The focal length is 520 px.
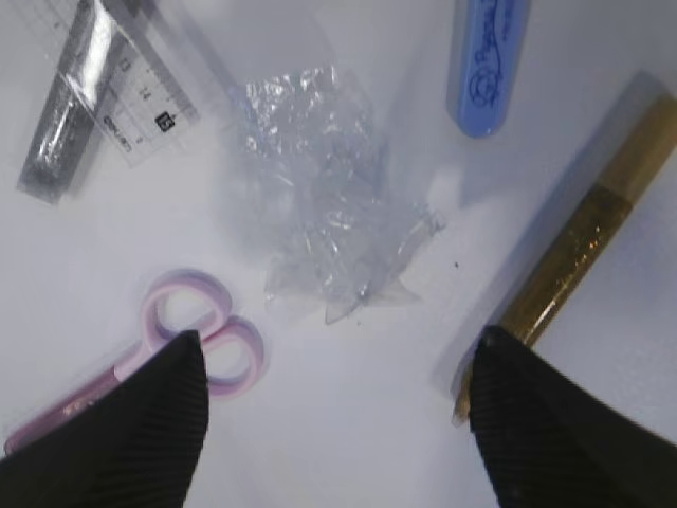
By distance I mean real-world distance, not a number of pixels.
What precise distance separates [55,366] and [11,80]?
11.3cm

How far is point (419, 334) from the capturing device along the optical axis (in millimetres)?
201

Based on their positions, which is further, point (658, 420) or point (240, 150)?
point (658, 420)

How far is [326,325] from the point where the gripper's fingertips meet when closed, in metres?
0.082

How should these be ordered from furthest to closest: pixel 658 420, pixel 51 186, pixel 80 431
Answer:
pixel 658 420
pixel 51 186
pixel 80 431

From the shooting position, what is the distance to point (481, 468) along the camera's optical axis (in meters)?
0.217

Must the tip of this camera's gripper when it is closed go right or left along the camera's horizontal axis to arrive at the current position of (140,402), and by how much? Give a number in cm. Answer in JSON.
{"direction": "left", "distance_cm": 3.2}

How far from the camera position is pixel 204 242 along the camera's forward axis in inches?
7.66

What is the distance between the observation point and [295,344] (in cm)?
20.5

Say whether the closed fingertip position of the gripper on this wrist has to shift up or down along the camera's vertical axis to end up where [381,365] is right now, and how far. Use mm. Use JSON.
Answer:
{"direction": "down", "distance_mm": 27}

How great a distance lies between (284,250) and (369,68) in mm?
71

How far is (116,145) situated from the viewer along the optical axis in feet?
0.560

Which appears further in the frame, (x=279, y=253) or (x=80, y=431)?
(x=279, y=253)

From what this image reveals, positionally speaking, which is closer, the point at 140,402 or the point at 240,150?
the point at 140,402

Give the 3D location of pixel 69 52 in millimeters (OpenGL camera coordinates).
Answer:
(-86, 57, -166)

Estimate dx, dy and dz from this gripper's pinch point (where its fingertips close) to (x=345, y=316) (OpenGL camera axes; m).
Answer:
(0.003, -0.007, -0.079)

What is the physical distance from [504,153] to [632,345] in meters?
0.089

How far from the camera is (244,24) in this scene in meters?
0.170

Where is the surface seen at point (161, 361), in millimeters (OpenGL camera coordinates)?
(-34, -25, -100)

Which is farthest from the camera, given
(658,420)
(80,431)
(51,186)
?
(658,420)

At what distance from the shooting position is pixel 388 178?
0.183 m

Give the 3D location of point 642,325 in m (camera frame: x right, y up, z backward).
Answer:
(0.111, -0.034, -0.193)

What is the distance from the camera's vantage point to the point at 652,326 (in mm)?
193

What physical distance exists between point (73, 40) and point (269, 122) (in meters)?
0.065

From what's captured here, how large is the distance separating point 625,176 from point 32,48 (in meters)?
0.201

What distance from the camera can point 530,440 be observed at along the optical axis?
0.089 meters
